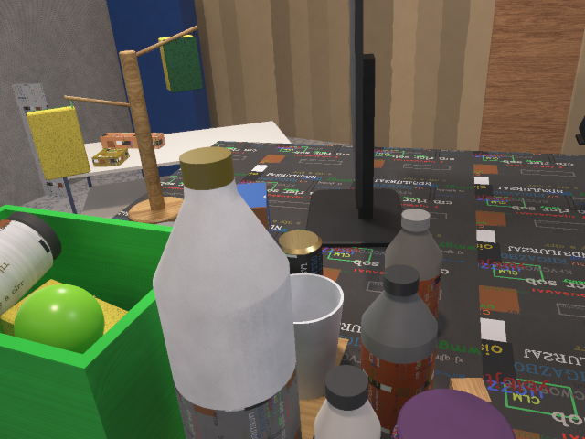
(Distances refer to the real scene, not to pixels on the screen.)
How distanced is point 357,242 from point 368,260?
43mm

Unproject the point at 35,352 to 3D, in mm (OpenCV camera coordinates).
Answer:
(-184, 95, 354)

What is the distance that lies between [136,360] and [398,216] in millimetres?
582

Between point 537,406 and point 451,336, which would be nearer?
point 537,406

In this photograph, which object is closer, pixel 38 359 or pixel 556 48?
pixel 38 359

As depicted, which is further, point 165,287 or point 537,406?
point 537,406

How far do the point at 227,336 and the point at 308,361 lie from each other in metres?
0.219

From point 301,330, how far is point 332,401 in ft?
0.420

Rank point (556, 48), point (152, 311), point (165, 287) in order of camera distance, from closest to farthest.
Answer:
point (165, 287)
point (152, 311)
point (556, 48)

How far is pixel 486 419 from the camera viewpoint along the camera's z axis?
1.140ft

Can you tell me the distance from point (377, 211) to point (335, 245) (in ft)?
0.442

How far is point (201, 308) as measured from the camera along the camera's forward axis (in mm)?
282

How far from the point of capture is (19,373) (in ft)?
1.217

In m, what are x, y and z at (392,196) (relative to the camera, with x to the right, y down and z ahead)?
(0.192, -0.045, 0.948)

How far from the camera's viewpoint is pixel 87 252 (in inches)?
22.55

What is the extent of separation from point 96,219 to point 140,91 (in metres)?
0.370

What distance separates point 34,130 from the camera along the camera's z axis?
0.812 meters

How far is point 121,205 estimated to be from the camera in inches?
60.95

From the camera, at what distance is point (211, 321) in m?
0.285

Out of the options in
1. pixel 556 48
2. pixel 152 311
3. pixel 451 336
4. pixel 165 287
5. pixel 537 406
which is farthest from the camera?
pixel 556 48

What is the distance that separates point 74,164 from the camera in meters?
0.858

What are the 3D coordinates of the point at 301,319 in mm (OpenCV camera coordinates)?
(10, 112, 553)

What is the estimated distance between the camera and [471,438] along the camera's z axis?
0.334 metres
